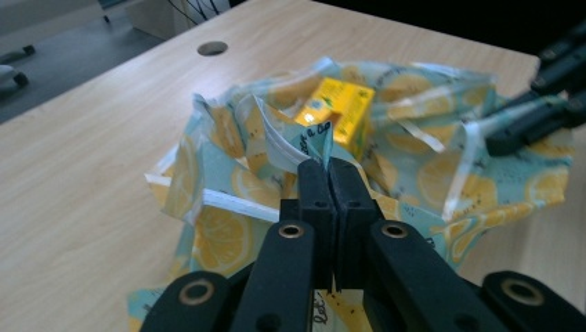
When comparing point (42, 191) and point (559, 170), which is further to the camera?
point (42, 191)

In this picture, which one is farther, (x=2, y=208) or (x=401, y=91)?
(x=2, y=208)

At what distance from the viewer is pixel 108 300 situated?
23.0 centimetres

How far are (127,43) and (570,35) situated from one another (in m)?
1.977

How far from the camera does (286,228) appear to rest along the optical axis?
0.240 feet

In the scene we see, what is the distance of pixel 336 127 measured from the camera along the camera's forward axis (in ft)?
0.633

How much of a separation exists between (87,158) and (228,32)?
315mm

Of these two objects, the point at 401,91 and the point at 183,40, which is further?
the point at 183,40

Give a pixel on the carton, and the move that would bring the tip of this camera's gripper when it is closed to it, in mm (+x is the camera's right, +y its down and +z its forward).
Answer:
[335, 107], offset (19, -48, 93)

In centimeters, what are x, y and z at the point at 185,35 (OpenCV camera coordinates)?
(-18.7, -22.8, 51.9)

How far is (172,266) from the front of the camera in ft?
0.791

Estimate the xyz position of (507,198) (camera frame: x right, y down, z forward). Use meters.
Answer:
(0.139, 0.021, 0.193)

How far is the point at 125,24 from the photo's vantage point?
1870 mm

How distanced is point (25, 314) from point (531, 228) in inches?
16.30

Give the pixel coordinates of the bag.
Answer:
(228, 187)

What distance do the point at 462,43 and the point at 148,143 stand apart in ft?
1.588

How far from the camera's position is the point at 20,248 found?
0.859 ft

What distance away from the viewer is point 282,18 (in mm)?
549

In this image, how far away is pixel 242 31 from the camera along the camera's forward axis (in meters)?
0.521
